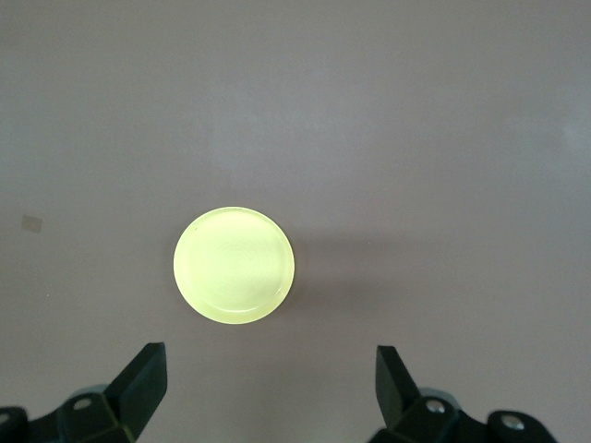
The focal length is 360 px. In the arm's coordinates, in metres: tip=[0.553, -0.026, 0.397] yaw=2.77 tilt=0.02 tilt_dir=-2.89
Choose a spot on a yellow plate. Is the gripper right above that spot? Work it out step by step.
Yellow plate: at (235, 267)
Spot straight below the gripper: (284, 235)
Gap right in the image ≈ -0.080 m
Gap up in the image ≈ -0.051 m
Image right, in the arm's axes = (cos(yaw), sin(yaw)) = (cos(2.77), sin(2.77)) = (-0.932, 0.363)
Image up, in the arm's axes = (-sin(yaw), cos(yaw)) = (-0.363, -0.932)
Move = gap right × image right + gap up × image up = -0.080 × (-0.932, 0.363) + (-0.051) × (-0.363, -0.932) = (0.093, 0.018) m
Goal = tip + move = (0.553, -0.026) + (0.093, 0.018) = (0.646, -0.008) m
Length of the move = √(0.093² + 0.018²) = 0.095 m
Lined up (within 0.02 m)? 0.095 ≥ 0.02, so no
